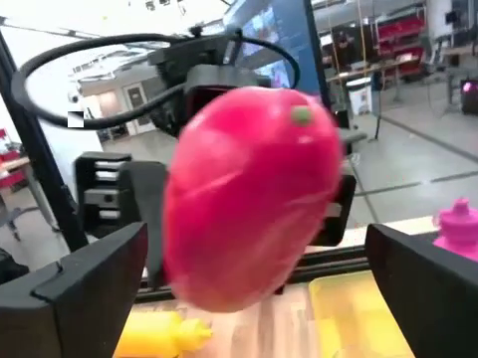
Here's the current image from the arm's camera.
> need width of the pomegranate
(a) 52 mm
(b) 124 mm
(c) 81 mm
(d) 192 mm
a
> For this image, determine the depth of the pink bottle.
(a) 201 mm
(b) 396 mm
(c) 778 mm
b
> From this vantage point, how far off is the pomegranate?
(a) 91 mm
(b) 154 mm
a
